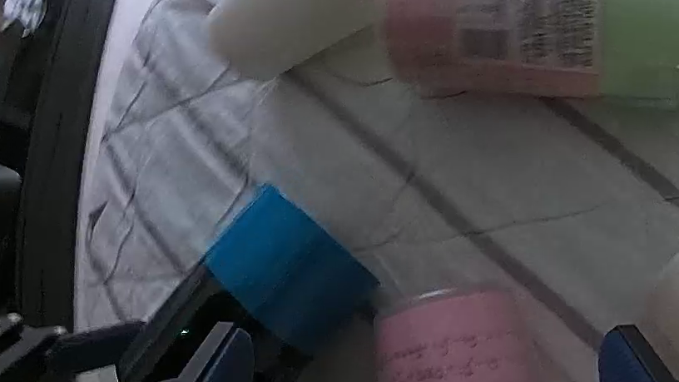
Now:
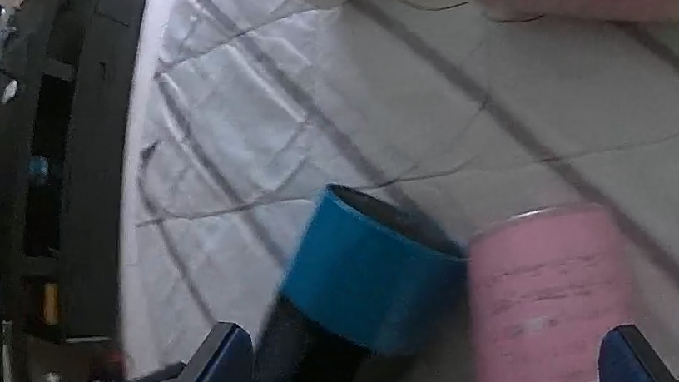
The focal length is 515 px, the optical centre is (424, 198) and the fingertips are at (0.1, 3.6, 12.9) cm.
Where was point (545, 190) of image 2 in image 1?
[466, 263]
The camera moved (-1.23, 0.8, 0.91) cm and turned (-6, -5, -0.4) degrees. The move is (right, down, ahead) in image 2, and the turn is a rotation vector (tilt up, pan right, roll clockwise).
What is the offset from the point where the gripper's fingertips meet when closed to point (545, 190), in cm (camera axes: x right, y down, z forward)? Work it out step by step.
Same point in image 1: (466, 263)
Lens distortion: small
Corrected for the turn = (466, 263) rotated by (6, 5, 0.4) degrees = (511, 210)
Shift in x = 511 − 545 = -34 px
Pixels from centre = 511 − 424 = 87 px
Depth = (focal length × move right − pixels from centre × move ahead) / shift = (515 × (-1.23) − 87 × 0.91) / (-34) = (-633.45 − 79.17) / (-34) = -712.62 / (-34) = 21.0 cm
Right of the camera = (x − centre x) × depth / focal length = (545 − 424) × 21.0 / 515 = 4.9 cm
Down from the camera = (y − centre y) × depth / focal length = (190 − 198) × 21.0 / 515 = -0.3 cm
Offset = (right, down, depth) − fingertips = (4.9, -0.3, 21.0) − (0.1, 3.6, 12.9) = (4.8, -3.9, 8.1) cm
Between the fingers? no
